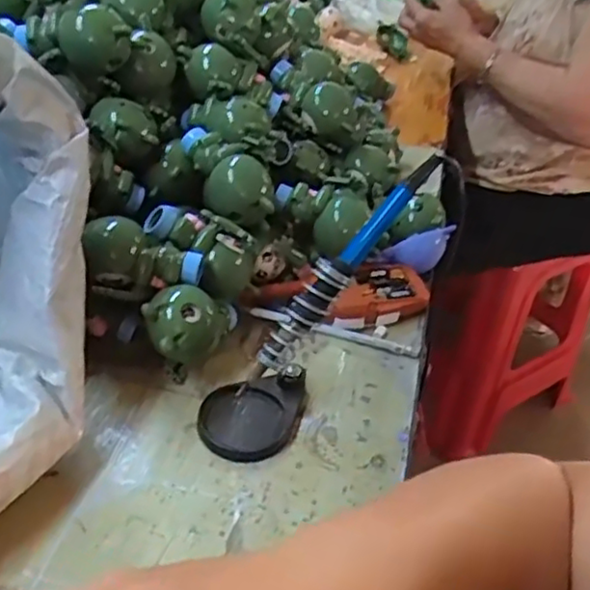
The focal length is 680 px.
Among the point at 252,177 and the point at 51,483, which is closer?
the point at 51,483

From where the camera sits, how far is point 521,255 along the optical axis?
3.690 ft

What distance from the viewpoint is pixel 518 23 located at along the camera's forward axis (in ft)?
3.387

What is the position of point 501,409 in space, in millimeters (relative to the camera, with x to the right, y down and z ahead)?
(397, 220, 1305)

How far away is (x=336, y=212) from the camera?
59.3cm

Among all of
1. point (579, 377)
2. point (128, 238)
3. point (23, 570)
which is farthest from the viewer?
point (579, 377)

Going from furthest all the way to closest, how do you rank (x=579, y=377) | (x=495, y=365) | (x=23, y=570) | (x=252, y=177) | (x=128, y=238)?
(x=579, y=377) → (x=495, y=365) → (x=252, y=177) → (x=128, y=238) → (x=23, y=570)

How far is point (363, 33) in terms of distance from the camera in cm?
130.6

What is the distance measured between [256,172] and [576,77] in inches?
20.91

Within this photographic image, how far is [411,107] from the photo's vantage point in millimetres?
1012

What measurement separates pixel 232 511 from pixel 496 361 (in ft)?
2.959

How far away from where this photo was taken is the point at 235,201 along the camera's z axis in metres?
0.557

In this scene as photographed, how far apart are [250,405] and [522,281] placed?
74.4 centimetres

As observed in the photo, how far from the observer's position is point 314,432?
19.44 inches

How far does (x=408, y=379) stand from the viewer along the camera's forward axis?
0.546 meters

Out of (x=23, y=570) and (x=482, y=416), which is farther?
(x=482, y=416)

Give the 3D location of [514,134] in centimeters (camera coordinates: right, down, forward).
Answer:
(33.0, -24.2, 103.3)

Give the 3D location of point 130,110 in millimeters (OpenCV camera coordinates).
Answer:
(-137, -154, 565)

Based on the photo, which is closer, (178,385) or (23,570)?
(23,570)

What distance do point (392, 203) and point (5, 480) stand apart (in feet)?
0.972

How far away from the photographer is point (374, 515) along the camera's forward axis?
0.882 feet

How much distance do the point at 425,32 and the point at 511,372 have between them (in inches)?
24.55

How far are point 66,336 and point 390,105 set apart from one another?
2.384 feet
